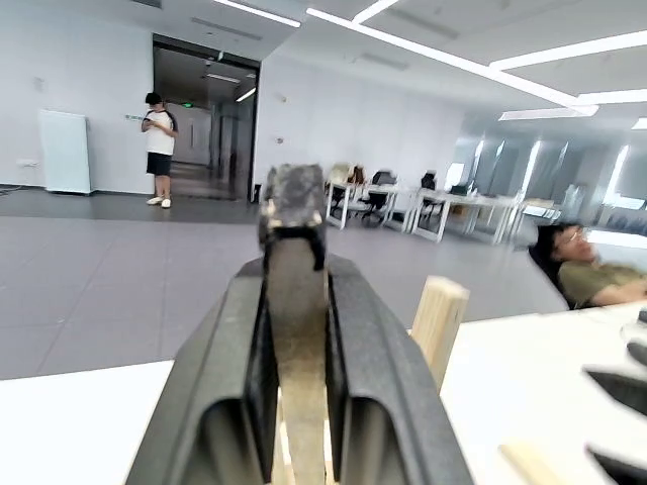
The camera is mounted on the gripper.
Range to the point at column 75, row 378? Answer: It's roughly 38.8 cm from the lens.
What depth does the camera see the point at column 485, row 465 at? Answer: The camera is 34.5 cm from the point at column 485, row 465.
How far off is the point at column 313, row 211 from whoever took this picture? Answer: 7.1 cm.
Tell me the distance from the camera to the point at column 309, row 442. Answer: 11.1 cm from the camera.
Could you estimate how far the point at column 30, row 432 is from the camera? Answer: 30.7 cm or so.
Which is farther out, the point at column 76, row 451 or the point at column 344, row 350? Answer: the point at column 76, row 451
